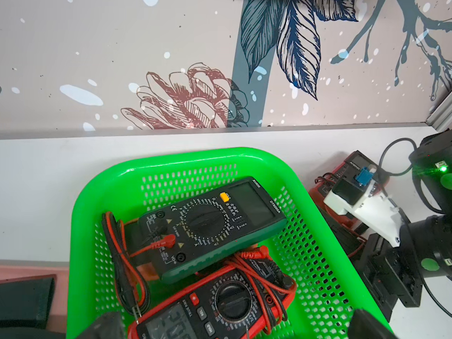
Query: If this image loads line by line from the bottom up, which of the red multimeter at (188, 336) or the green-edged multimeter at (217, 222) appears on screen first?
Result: the red multimeter
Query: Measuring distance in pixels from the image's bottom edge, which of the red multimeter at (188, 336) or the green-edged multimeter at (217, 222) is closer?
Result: the red multimeter
